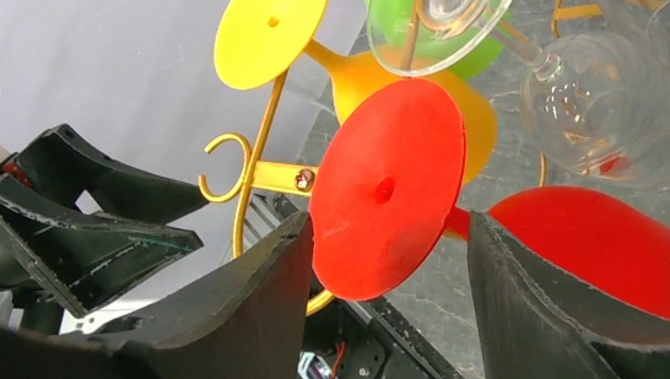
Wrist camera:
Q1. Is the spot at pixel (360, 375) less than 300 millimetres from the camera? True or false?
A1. False.

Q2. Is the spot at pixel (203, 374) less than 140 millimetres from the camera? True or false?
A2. True.

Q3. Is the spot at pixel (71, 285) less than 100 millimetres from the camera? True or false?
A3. False.

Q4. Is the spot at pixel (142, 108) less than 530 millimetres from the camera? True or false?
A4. False.

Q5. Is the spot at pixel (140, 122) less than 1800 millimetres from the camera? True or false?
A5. True.

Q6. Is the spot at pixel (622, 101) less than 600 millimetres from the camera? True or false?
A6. True.

